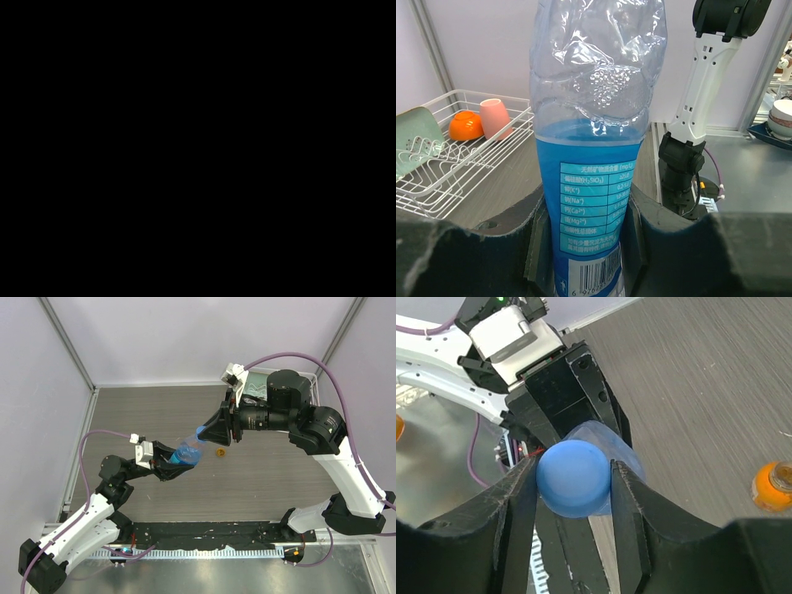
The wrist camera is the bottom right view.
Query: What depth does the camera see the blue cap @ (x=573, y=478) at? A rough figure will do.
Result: 14 centimetres
